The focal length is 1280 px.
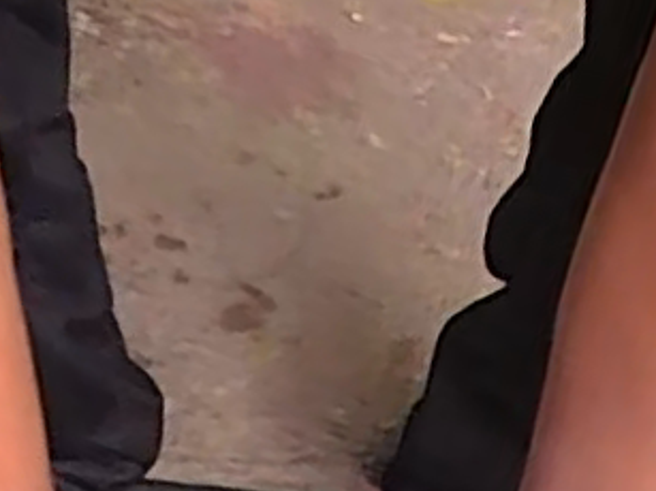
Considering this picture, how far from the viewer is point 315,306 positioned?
103.9cm

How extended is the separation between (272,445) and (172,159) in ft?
1.043

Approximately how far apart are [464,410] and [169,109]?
20.46 inches

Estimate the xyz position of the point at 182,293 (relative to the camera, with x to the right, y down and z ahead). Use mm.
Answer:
(-115, 38, 1015)

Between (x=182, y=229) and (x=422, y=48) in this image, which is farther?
(x=422, y=48)

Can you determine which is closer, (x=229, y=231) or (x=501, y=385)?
(x=501, y=385)

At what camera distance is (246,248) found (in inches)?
42.25

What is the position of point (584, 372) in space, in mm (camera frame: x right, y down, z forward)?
(95, 47, 486)

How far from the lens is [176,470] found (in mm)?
892

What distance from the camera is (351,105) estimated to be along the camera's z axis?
1.253 metres

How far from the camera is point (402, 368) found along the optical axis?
99.6 centimetres

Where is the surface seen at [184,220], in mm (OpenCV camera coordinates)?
(-120, -21, 1074)

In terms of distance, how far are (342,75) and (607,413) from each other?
0.853 meters

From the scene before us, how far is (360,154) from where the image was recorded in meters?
1.195

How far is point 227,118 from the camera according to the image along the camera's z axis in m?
1.210

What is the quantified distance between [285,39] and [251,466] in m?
0.567

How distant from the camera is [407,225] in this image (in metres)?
1.137

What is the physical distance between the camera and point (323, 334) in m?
1.020

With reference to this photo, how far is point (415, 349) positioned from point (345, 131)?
282 millimetres

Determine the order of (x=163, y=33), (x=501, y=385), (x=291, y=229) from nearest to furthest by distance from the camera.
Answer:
1. (x=501, y=385)
2. (x=291, y=229)
3. (x=163, y=33)

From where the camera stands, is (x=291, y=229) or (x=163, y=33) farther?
(x=163, y=33)

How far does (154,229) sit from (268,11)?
0.412 metres

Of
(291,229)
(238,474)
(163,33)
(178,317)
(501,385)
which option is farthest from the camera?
(163,33)
